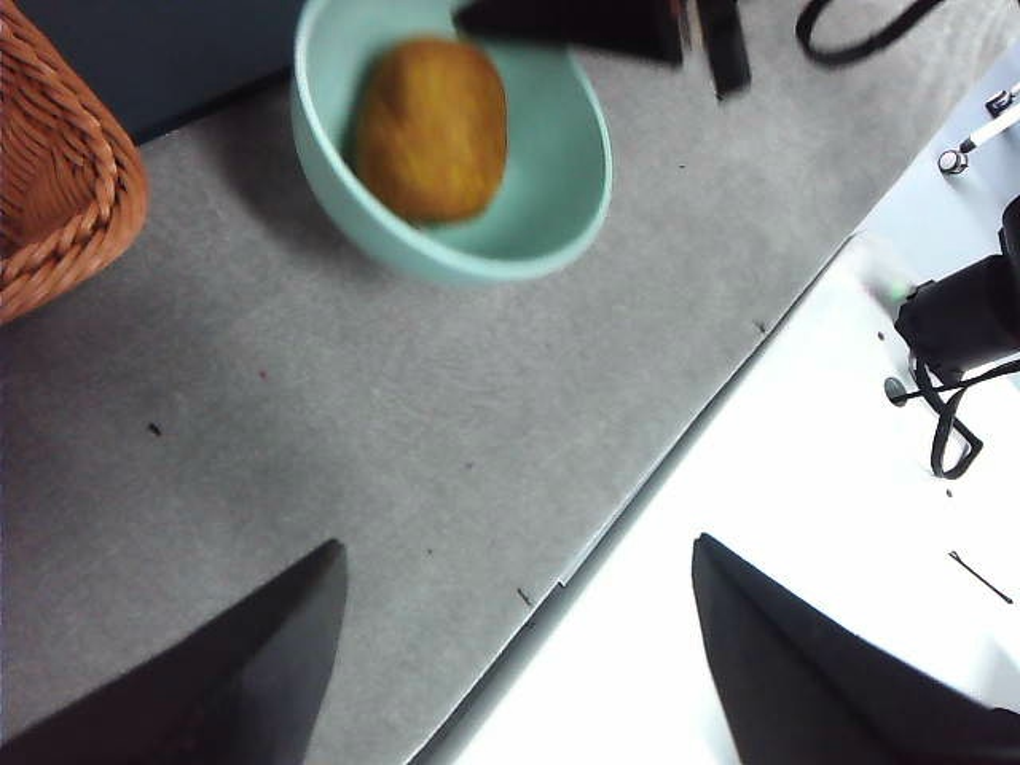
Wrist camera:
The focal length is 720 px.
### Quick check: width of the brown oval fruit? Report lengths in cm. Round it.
6 centimeters

